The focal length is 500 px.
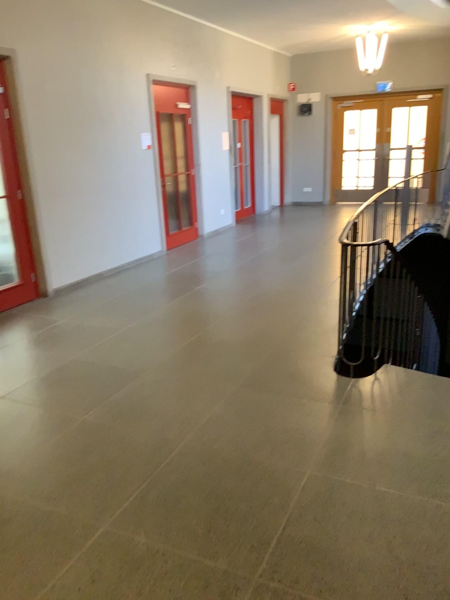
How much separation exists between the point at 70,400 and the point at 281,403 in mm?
1332

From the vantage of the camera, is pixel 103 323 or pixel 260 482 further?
pixel 103 323

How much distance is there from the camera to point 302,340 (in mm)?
3996

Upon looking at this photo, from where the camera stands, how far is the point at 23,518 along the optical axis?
216cm

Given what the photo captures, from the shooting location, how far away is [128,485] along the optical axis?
2352 mm

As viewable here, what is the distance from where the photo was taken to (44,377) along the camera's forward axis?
3.50 metres

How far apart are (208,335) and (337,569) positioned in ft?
8.13

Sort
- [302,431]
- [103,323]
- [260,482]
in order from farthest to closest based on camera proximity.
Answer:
[103,323] → [302,431] → [260,482]

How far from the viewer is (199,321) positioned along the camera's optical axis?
4.52 metres

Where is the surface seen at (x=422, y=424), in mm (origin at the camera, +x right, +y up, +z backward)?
(1085, -717, -2736)

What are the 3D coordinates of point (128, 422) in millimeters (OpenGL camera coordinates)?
(-553, -747, -2900)

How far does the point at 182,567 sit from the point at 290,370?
176 centimetres

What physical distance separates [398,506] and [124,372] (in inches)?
80.9

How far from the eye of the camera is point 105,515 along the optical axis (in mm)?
2160

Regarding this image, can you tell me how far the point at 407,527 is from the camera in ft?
6.63

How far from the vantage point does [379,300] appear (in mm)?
3387

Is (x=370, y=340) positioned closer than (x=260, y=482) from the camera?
No

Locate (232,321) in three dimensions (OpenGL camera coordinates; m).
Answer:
(0.07, -0.25, -4.48)

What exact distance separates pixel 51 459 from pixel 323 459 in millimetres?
1386

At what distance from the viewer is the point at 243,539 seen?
200 centimetres

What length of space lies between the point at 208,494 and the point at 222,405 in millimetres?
798

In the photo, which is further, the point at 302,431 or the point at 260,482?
the point at 302,431

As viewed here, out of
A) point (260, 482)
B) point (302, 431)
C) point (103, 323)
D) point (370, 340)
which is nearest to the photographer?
point (260, 482)
